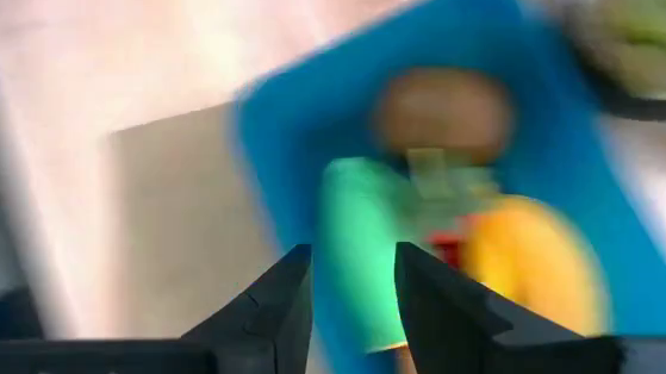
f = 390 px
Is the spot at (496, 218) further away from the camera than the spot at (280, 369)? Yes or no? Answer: Yes
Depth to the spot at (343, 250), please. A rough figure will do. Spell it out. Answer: Seventeen centimetres
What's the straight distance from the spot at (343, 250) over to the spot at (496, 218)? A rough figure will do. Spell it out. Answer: Seven centimetres
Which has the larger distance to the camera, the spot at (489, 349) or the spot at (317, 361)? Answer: The spot at (317, 361)
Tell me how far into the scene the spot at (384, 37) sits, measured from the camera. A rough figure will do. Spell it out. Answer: Seventeen centimetres
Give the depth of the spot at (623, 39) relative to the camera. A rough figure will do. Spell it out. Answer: Fourteen centimetres
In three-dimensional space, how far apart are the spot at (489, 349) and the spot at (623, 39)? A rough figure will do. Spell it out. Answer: Fourteen centimetres
